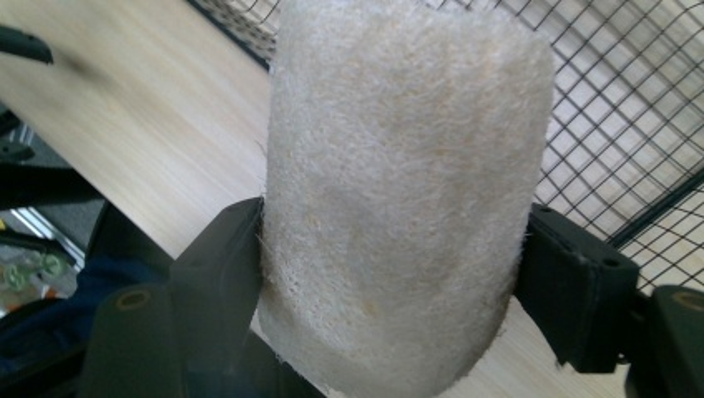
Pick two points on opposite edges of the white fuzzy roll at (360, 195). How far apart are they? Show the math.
Actual span ≈ 5.4 cm
Edge pixels: (267, 187), (526, 211)
Span in the image = sqrt((526 - 267)^2 + (211 - 187)^2) = 260 px
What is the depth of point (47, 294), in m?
1.33
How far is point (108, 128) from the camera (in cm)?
30.3
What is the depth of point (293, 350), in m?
0.08
